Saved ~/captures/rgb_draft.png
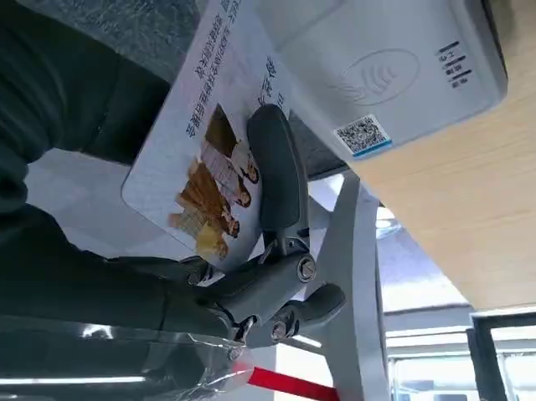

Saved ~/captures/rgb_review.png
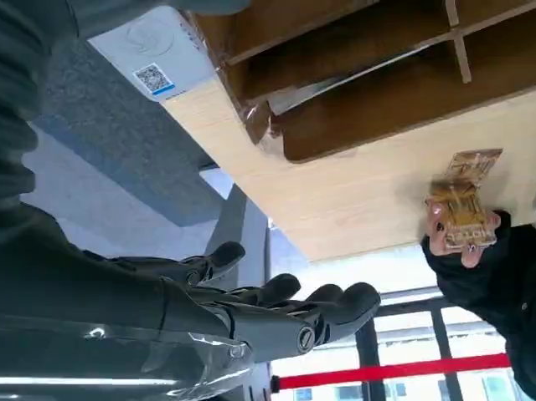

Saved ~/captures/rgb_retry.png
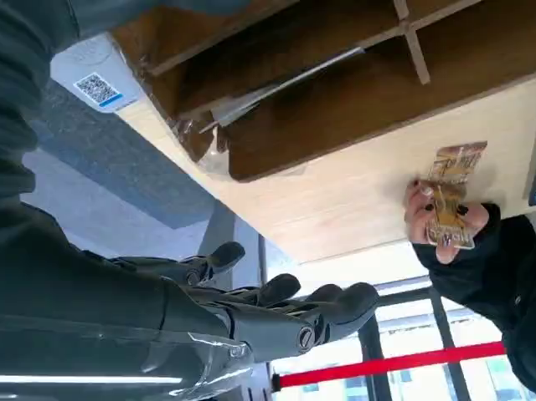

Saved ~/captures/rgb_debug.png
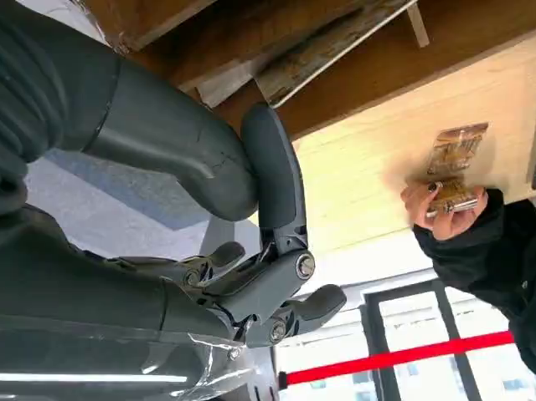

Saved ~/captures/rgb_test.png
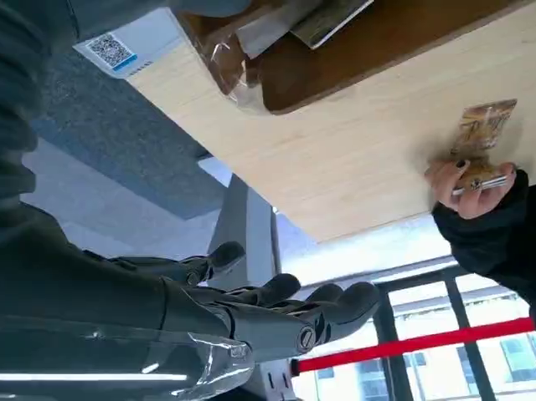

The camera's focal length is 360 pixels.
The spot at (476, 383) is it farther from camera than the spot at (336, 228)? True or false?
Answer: True.
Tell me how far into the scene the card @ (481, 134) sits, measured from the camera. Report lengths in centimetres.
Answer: 40.8
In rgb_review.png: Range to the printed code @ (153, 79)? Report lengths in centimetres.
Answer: 28.2
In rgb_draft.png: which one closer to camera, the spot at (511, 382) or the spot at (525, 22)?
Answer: spot at (525, 22)
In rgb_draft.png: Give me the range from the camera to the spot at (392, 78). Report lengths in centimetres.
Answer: 14.8
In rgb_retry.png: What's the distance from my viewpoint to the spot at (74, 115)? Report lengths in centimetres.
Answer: 130.2
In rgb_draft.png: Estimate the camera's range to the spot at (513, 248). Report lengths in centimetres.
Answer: 34.3
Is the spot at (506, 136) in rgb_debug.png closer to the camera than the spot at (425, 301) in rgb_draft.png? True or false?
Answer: True.
